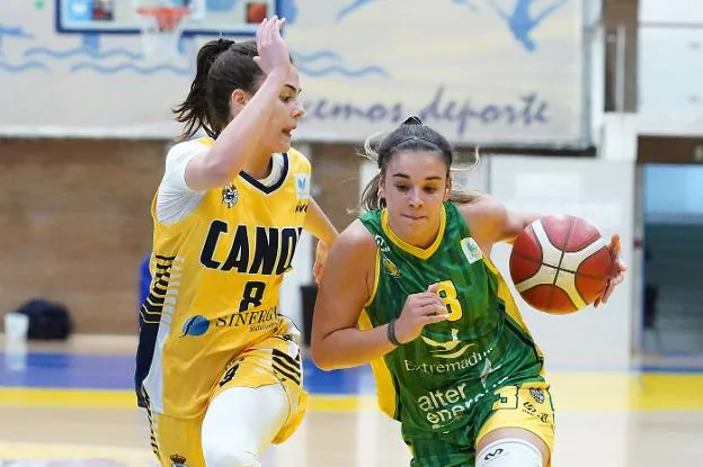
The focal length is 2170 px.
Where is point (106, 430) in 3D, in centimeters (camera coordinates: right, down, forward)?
(-172, 139, 1530)

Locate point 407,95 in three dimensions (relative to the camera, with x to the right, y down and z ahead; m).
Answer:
(0.69, -1.71, 26.83)

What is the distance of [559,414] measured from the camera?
17078 mm

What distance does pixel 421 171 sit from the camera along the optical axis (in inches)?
293

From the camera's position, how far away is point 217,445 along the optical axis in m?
7.05

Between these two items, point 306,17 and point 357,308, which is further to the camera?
point 306,17

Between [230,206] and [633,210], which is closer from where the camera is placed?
[230,206]

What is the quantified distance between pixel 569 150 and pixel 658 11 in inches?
86.8

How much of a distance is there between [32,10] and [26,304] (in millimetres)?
3783

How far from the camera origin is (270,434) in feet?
24.8

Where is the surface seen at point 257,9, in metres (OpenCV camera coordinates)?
(-1.17, -2.79, 27.09)

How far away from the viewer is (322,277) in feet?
25.5

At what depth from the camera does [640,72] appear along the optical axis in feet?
84.6

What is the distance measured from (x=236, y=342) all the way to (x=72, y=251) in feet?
68.1

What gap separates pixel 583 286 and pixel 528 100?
1825 cm

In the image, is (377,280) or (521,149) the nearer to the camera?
(377,280)

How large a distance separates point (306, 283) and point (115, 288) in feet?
11.4

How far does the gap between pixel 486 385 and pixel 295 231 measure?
98cm

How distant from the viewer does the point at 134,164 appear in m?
28.2

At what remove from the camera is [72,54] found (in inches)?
1075

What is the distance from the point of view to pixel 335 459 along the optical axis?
1328cm
